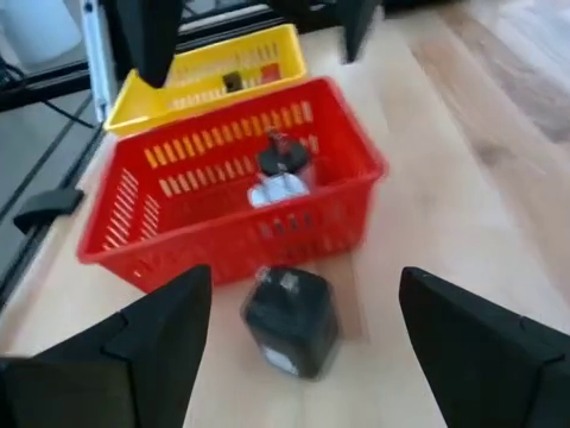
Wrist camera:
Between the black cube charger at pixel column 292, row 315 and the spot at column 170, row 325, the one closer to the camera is the spot at column 170, row 325.
